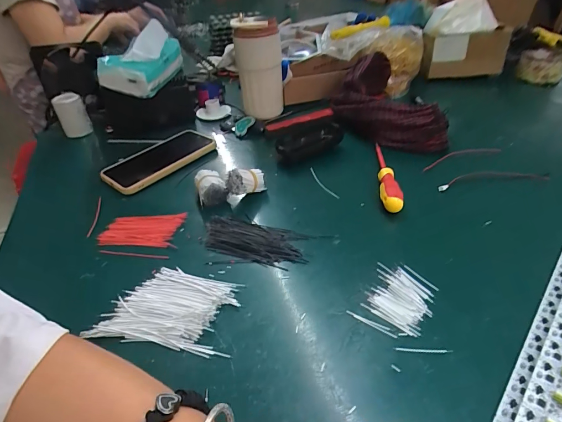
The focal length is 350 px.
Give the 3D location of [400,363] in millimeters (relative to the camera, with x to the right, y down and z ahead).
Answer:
(95, 121, 280)

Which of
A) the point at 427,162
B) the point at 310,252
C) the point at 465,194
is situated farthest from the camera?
the point at 427,162

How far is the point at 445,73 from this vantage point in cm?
73.6

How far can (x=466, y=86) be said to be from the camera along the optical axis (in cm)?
76.3

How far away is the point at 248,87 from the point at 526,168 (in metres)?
0.45

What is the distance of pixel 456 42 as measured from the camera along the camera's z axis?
708 mm

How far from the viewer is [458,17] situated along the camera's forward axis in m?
0.71

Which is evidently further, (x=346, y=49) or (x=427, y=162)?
(x=346, y=49)

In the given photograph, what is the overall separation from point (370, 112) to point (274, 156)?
165 millimetres

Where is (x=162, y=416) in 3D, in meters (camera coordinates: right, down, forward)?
(-0.065, 0.112, 0.193)

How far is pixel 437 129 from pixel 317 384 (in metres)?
0.42

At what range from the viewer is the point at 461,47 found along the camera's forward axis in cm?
71.3

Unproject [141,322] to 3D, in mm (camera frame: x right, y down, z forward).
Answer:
(-124, 100, 315)

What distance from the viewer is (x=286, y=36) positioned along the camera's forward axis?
706mm

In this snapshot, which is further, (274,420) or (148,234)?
(148,234)

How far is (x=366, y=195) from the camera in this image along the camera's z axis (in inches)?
17.88

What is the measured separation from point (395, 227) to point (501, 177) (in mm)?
182

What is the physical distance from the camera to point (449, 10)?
74.7cm

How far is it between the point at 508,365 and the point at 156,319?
0.29 m

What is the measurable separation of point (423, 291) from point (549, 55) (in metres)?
0.68

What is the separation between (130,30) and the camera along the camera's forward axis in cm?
114.1

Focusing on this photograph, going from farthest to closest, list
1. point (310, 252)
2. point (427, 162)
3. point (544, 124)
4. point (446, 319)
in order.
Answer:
point (544, 124)
point (427, 162)
point (310, 252)
point (446, 319)
